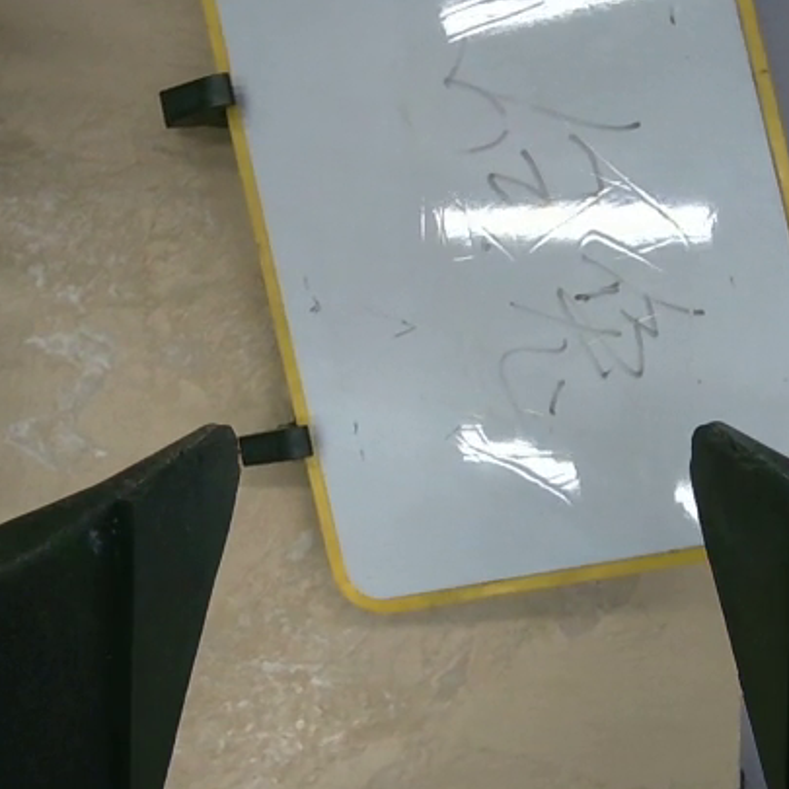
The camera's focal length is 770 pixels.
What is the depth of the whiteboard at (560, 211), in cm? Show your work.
Real size ≈ 20.5 cm
Edges: (268, 277), (773, 163)
Size in the image = √((773 - 268)² + (277 - 163)²) = 518 px
Distance from the camera = focal length · real size / size in the image = 770 · 20.5 / 518 = 30.5 cm
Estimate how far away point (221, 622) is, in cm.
32.5
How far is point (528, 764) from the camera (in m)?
0.371
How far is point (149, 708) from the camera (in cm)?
10.9
